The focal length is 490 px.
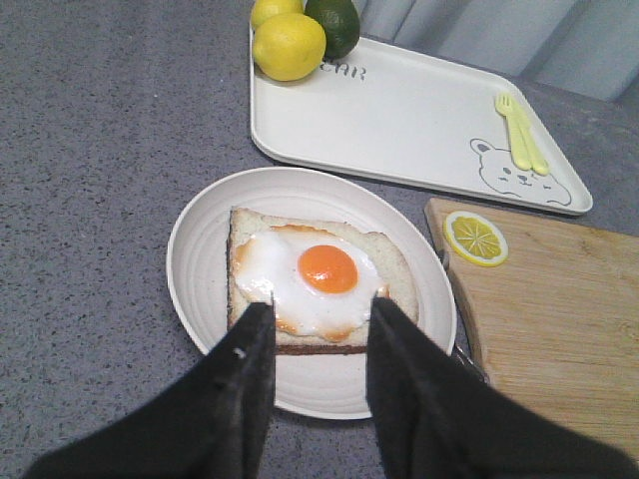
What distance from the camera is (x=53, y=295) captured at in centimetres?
28.4

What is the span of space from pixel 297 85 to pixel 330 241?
0.234 meters

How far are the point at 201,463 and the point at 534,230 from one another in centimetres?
44.3

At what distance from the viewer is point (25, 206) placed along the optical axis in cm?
31.8

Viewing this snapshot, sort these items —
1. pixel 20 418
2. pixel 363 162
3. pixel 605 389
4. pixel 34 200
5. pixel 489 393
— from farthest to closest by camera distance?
1. pixel 363 162
2. pixel 605 389
3. pixel 34 200
4. pixel 20 418
5. pixel 489 393

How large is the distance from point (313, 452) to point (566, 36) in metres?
0.737

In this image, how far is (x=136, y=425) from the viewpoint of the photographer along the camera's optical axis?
68 millimetres

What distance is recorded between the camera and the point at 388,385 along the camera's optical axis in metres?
0.096

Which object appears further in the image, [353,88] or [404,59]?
[404,59]

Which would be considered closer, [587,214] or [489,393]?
[489,393]

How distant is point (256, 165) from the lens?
41.7cm

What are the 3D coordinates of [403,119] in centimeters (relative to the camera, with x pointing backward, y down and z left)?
(-54.1, -10.8, -9.2)

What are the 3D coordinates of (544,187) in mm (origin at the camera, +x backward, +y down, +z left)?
(-535, -33, -244)

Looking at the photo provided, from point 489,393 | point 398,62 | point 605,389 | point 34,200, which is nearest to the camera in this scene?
point 489,393

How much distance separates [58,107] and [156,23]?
177mm

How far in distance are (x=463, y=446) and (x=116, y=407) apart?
0.237 m

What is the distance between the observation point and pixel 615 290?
1.404 ft

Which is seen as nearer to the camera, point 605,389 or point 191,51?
point 605,389

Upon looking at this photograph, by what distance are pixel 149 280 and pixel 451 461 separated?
0.275m

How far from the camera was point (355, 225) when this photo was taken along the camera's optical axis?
388mm

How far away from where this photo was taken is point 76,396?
251 mm

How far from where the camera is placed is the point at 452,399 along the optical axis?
75 millimetres

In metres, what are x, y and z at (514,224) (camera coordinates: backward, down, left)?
(-0.447, 0.006, -0.177)
